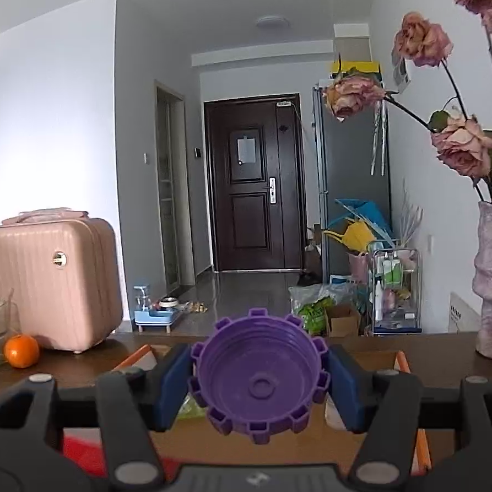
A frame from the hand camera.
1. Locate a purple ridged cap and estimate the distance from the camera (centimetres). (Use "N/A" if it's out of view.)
<258, 382>, 13.6 cm
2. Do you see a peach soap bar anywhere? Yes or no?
no
